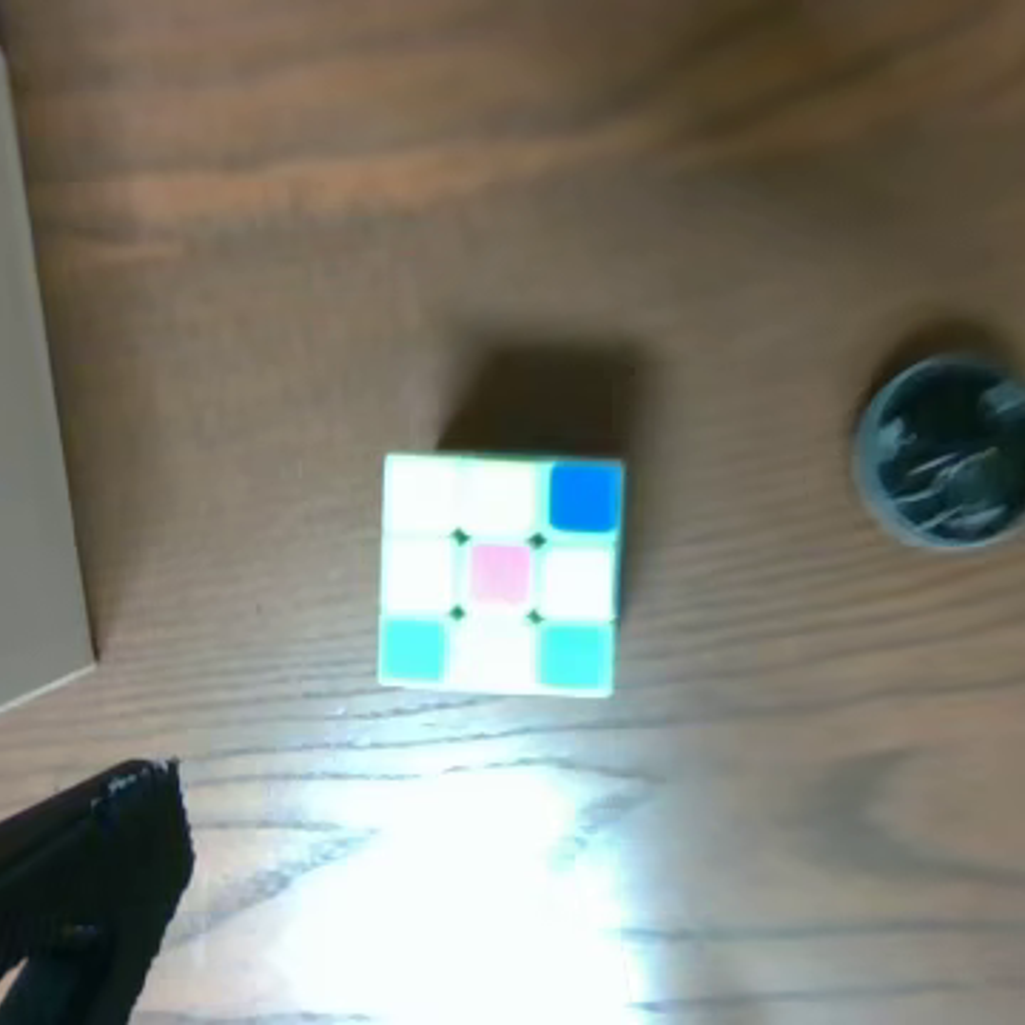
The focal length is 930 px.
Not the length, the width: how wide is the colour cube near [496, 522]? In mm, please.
Approximately 55 mm.
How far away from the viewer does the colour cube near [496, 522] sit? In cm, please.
21.8 cm.
